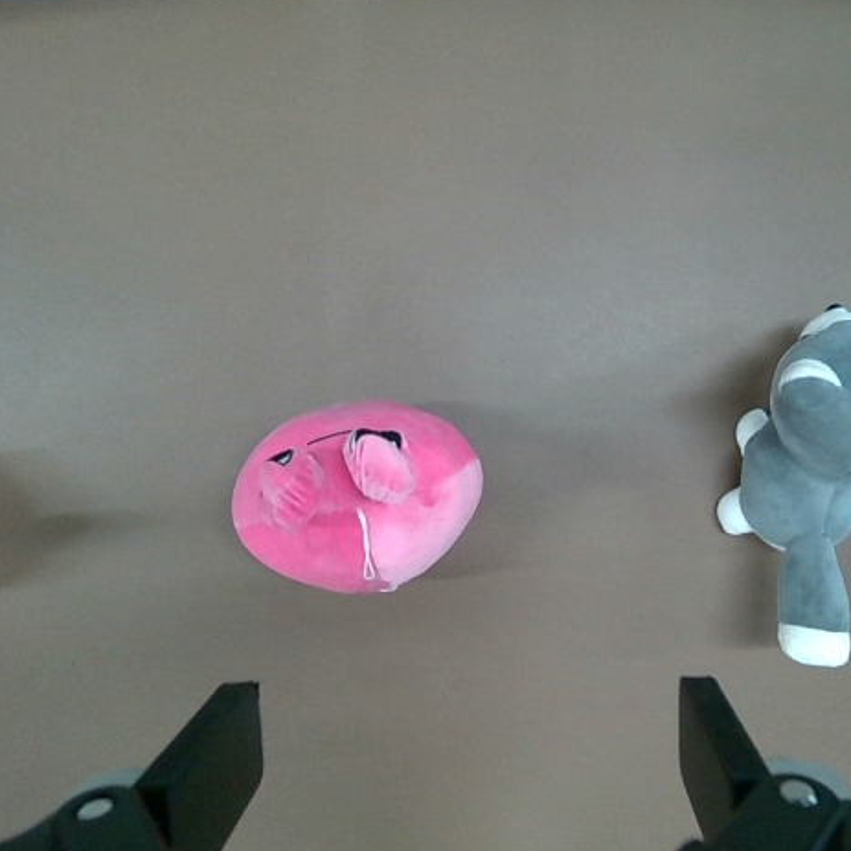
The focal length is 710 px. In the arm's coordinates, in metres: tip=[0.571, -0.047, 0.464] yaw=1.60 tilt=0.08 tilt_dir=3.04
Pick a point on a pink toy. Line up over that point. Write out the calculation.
Pink toy: at (355, 493)
Spot straight below the gripper: (495, 479)
Gap right in the picture ≈ -0.091 m
Gap up in the picture ≈ 0.010 m
Picture right, in the arm's axes = (cos(yaw), sin(yaw)) = (cos(1.60), sin(1.60)) = (-0.029, 1.000)
Picture up, in the arm's axes = (-sin(yaw), cos(yaw)) = (-1.000, -0.029)
Move = gap right * picture right + gap up * picture up = -0.091 * (-0.029, 1.000) + 0.010 * (-1.000, -0.029) = (-0.007, -0.091) m
New position = tip + move = (0.571, -0.047) + (-0.007, -0.091) = (0.564, -0.138) m
Distance to move = sqrt((-0.007)^2 + (-0.091)^2) = 0.091 m
Lined up before the move (within 0.02 m)? 0.091 >= 0.02, so no
